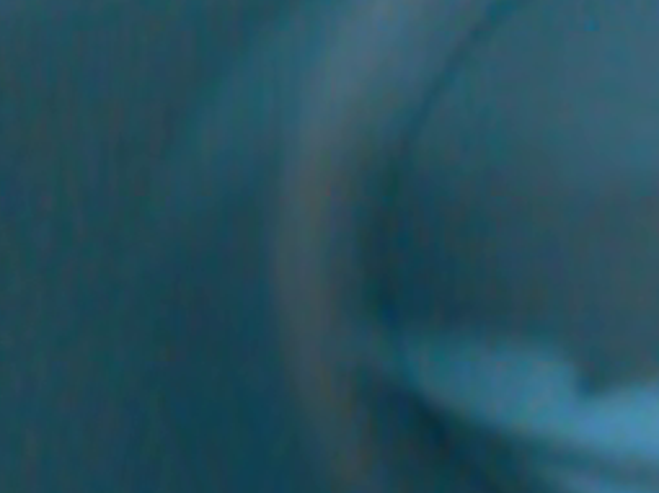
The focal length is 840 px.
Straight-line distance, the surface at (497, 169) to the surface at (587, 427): 4.1cm.
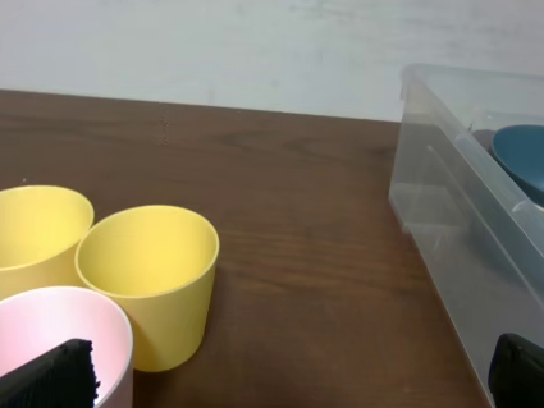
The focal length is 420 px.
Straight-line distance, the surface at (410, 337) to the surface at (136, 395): 19.3cm.
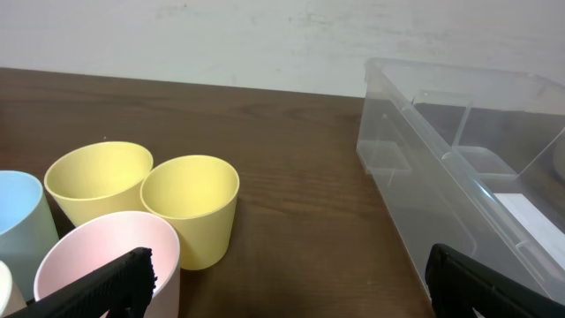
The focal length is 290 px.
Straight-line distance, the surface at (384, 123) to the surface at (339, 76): 28.6cm.
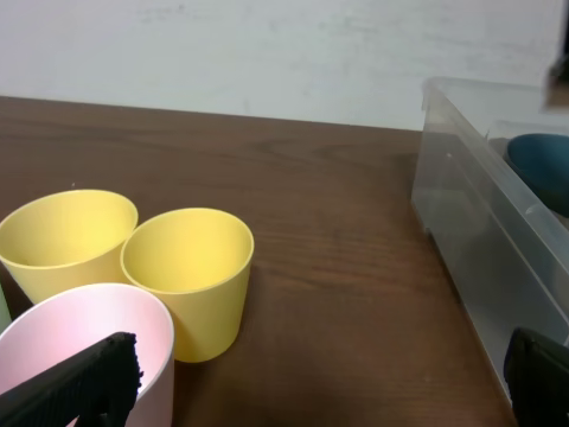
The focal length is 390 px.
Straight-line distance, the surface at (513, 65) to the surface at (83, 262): 60.5cm.
